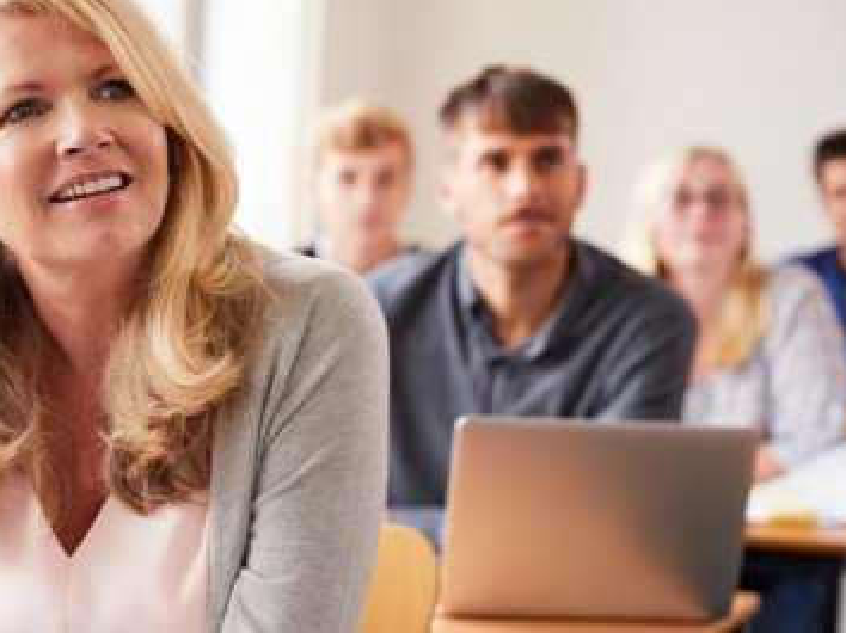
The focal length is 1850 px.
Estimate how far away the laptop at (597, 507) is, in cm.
226.2
